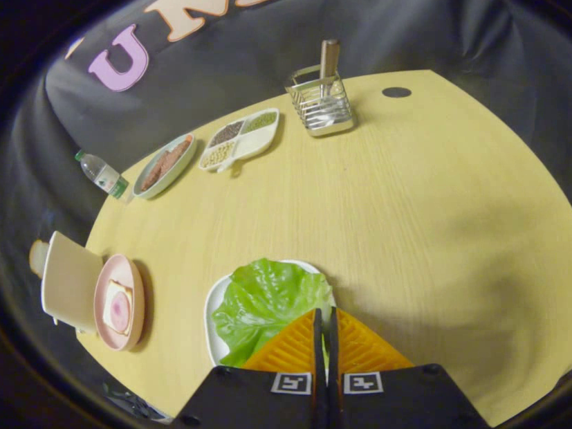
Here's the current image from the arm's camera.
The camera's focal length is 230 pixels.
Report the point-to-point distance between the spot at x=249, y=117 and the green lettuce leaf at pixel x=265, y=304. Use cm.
Just about 45.4 cm.

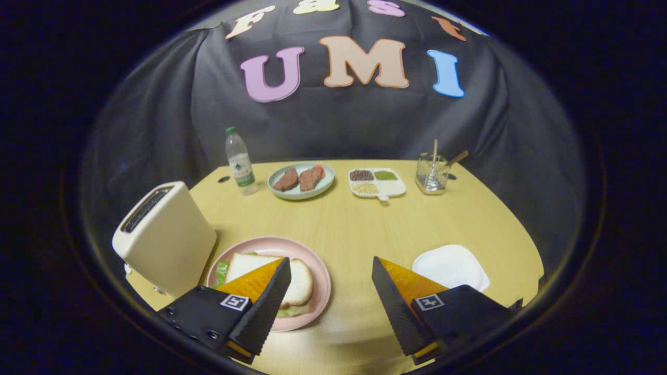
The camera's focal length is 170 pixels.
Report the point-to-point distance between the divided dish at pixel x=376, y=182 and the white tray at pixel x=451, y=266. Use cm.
Just about 34.5 cm.

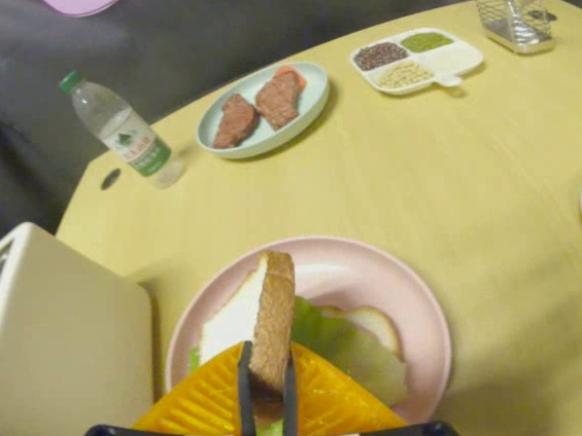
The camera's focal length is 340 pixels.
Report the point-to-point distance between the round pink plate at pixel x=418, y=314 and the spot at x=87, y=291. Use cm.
Just about 25.9 cm.

